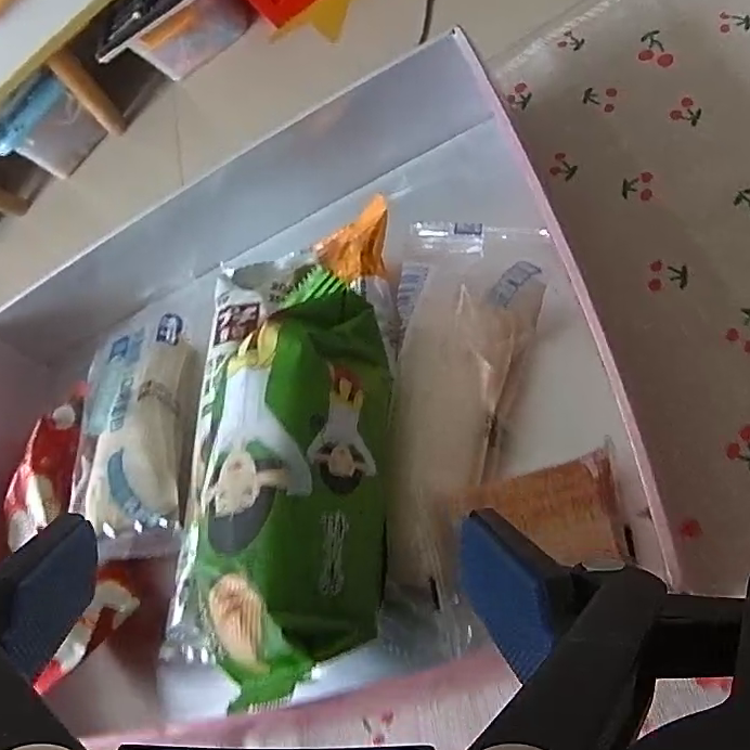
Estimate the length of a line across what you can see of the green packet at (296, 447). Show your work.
True size ≈ 11.6 cm
Edges: (270, 702), (316, 267)
Size in pixels = √((316 − 270)² + (702 − 267)²) = 437 px
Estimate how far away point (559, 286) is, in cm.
23.6
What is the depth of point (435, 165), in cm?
28.9
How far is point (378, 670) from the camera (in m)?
0.200
